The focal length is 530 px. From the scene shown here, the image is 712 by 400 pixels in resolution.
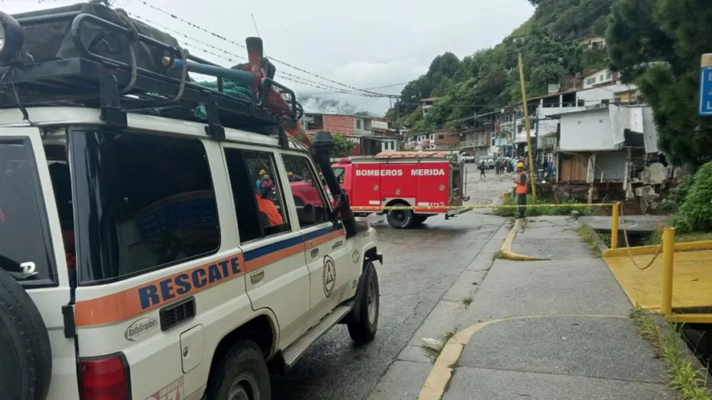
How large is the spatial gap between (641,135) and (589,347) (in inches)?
902

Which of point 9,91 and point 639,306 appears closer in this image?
point 9,91

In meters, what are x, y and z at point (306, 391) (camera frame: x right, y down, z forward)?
(-0.42, 1.62, 4.50)

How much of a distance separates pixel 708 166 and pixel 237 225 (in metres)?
11.5

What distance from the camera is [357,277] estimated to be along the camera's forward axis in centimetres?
527

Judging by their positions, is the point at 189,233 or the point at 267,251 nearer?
the point at 189,233

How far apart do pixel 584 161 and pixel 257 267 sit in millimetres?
25628

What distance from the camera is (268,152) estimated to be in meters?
3.80

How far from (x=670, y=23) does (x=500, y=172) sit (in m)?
49.6

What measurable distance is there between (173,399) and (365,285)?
309 cm

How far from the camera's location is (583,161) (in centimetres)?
2597

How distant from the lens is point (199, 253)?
2.77 meters

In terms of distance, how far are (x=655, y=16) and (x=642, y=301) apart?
4.01 m

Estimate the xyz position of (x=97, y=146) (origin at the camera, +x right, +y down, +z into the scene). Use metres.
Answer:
(-1.09, -0.23, 2.24)

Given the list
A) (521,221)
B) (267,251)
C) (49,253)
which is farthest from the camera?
(521,221)

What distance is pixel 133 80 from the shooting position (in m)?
2.37

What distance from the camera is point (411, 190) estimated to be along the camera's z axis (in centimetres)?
1600

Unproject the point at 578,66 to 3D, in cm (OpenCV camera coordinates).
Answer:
(3202, -1930, 7650)

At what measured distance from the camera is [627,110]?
24.9 m

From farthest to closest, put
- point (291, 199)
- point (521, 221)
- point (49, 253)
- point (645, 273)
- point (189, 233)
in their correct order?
point (521, 221) → point (645, 273) → point (291, 199) → point (189, 233) → point (49, 253)

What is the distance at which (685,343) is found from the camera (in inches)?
183

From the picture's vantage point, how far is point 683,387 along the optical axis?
3.75 metres

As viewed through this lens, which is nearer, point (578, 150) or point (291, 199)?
point (291, 199)
